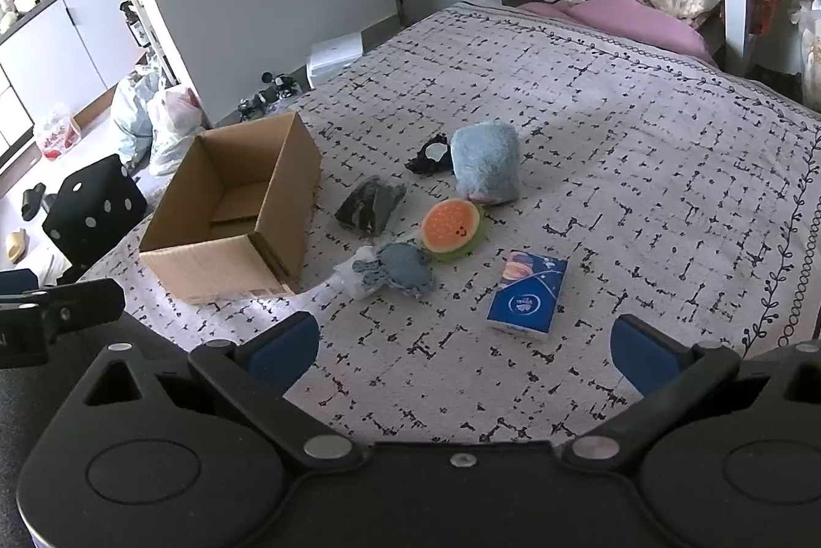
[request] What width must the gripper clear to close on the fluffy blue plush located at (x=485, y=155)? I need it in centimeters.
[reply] 6.2 cm.
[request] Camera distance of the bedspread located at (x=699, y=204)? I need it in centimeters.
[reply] 42.2 cm.
